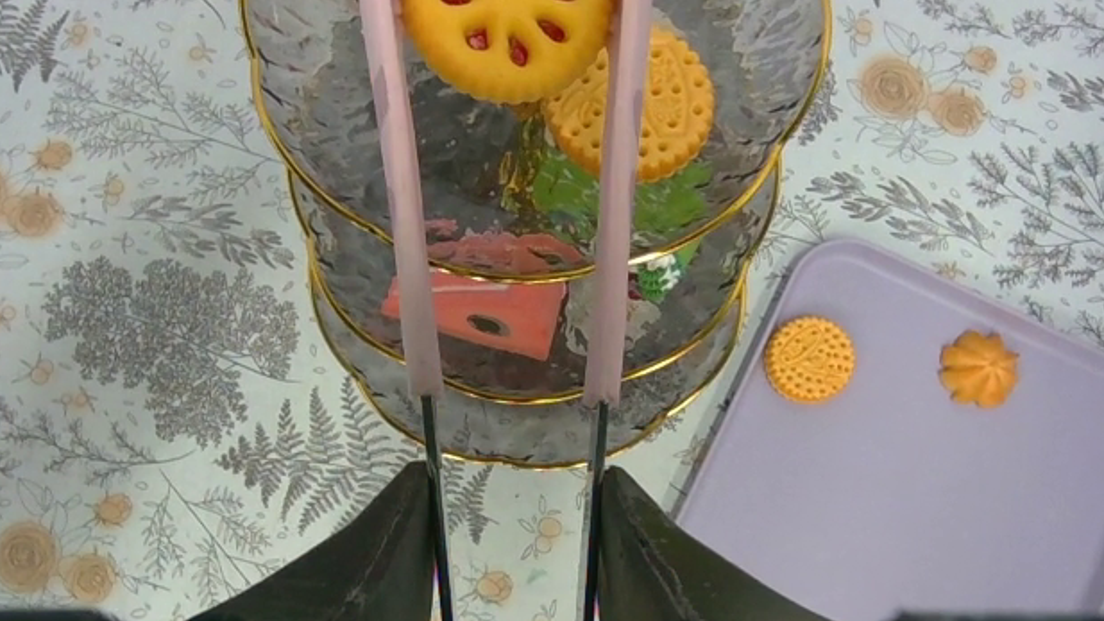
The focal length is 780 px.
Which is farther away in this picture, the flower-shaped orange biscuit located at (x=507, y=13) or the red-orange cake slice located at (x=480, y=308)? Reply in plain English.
That's the red-orange cake slice.
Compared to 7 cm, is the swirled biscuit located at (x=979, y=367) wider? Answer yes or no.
no
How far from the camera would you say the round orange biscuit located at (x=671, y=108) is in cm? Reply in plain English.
Around 21.3 cm.
